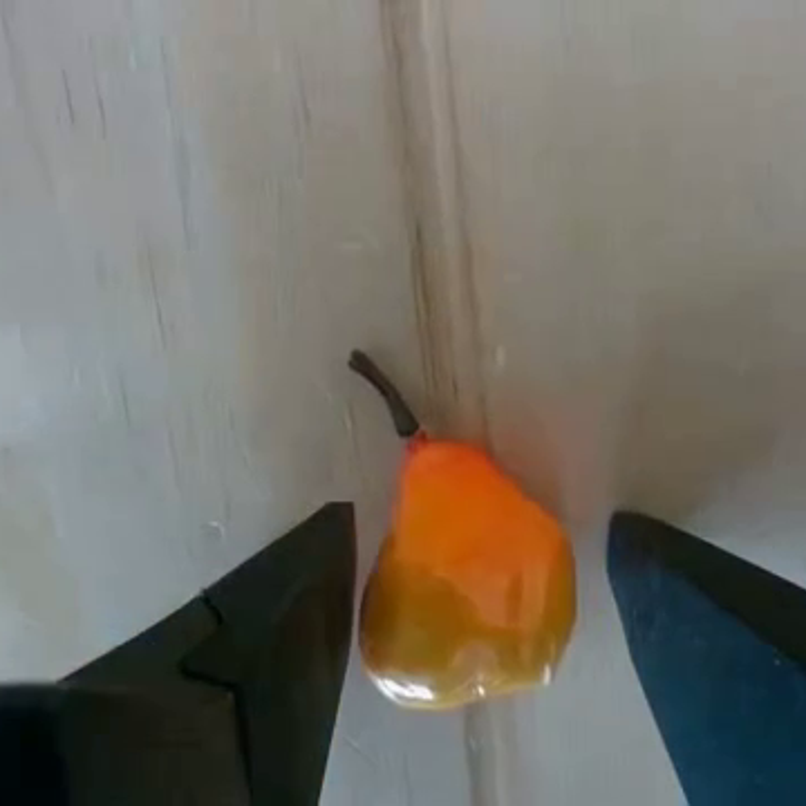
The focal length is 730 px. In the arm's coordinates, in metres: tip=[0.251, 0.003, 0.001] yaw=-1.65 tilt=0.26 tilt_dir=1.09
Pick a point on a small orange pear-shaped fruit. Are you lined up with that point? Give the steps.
Small orange pear-shaped fruit: pixel (466, 578)
Going straight down, the gripper lands at: (487, 536)
Gap right in the image ≈ -0.001 m
Gap up in the image ≈ 0.000 m
Image right, in the arm's axes = (cos(yaw), sin(yaw)) = (cos(-1.65), sin(-1.65)) = (-0.079, -0.997)
Image up, in the arm's axes = (-sin(yaw), cos(yaw)) = (0.997, -0.079)
Move = gap right × image right + gap up × image up = -0.001 × (-0.079, -0.997) + 0.000 × (0.997, -0.079) = (0.000, 0.001) m
New position = tip + move = (0.251, 0.003) + (0.000, 0.001) = (0.251, 0.004) m
Distance to move = √(0.000² + 0.001²) = 0.001 m
Lined up (within 0.02 m)? 0.001 < 0.02, so yes
